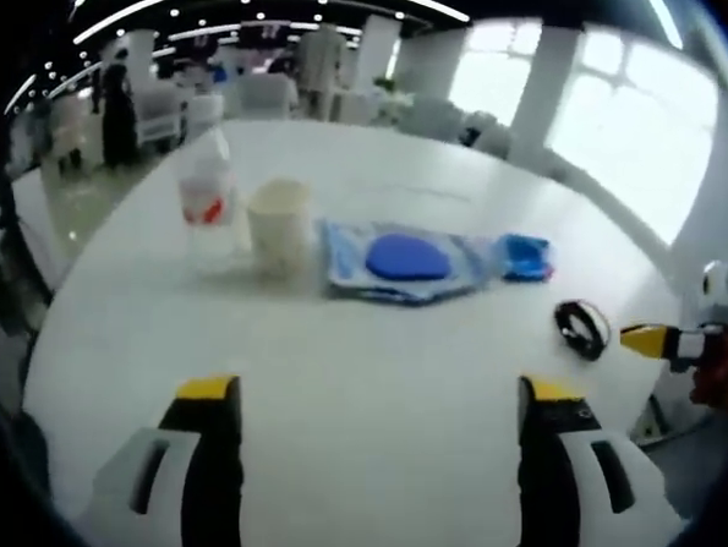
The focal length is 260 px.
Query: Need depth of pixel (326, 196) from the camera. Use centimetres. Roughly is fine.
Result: Maybe 41 centimetres.
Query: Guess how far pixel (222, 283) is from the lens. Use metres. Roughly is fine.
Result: I'd say 0.24 metres.
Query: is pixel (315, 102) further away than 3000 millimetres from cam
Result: nope
